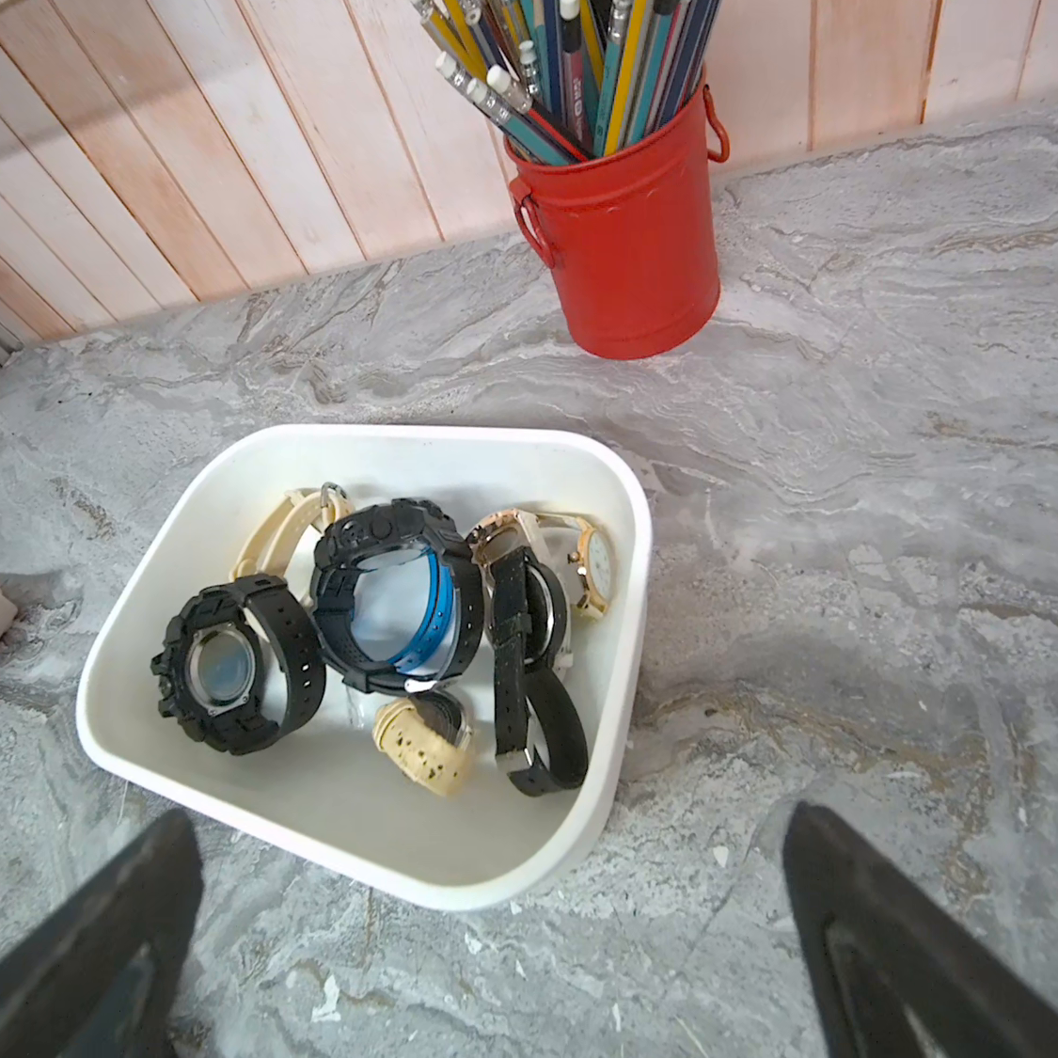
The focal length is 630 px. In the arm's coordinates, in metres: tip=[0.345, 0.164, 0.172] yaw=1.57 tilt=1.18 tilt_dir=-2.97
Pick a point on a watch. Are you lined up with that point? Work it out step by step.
Watch: pixel (213, 655)
Where the gripper would land, going straight down: (677, 952)
Gap right in the picture ~ -0.186 m
Gap up in the picture ~ 0.105 m
Picture right, in the arm's axes = (cos(yaw), sin(yaw)) = (cos(1.57), sin(1.57)) = (0.001, 1.000)
Picture up, in the arm's axes = (-sin(yaw), cos(yaw)) = (-1.000, 0.001)
Move = gap right * picture right + gap up * picture up = -0.186 * (0.001, 1.000) + 0.105 * (-1.000, 0.001) = (-0.105, -0.186) m
Target = tip + move = (0.345, 0.164) + (-0.105, -0.186) = (0.240, -0.022) m
Length of the move = sqrt((-0.105)**2 + (-0.186)**2) = 0.214 m
Lined up (within 0.02 m)? 0.214 >= 0.02, so no
